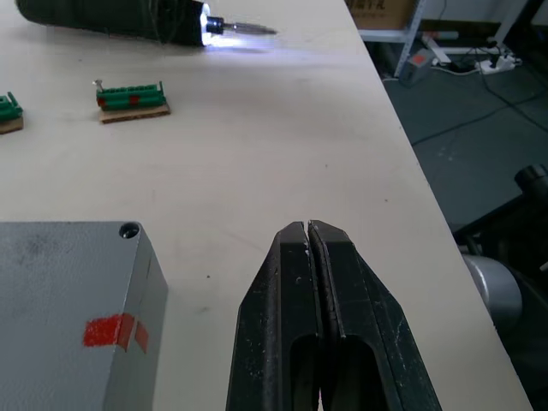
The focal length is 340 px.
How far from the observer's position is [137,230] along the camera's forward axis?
0.133 m

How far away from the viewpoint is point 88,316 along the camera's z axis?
0.355 feet

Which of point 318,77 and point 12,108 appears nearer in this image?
point 12,108

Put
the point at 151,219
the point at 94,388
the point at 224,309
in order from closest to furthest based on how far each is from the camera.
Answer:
the point at 94,388, the point at 224,309, the point at 151,219

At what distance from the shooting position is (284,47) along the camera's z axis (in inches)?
12.96

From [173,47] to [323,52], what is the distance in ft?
0.466

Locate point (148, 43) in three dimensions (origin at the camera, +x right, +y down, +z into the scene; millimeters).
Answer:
(-118, -148, 311)

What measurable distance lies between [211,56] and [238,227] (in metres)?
0.189

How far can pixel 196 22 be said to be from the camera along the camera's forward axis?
0.960 feet

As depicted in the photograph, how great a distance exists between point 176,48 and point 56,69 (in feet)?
0.335

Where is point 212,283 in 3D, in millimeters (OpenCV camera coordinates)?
(-32, 42, 173)

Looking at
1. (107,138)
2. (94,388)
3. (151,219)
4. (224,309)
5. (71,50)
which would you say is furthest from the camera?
(71,50)

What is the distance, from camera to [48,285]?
0.372ft

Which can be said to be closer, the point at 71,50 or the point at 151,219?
the point at 151,219

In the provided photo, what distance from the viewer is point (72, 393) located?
0.309ft

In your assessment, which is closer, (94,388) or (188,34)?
(94,388)

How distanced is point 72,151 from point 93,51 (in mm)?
123

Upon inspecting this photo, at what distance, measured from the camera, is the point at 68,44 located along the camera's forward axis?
0.981 feet

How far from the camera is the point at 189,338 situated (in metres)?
0.155

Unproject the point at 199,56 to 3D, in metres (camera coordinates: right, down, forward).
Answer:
(-0.069, -0.133, 0.306)

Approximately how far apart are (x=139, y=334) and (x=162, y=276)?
0.036 meters

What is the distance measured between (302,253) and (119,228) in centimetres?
8.5

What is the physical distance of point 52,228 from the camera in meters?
0.126
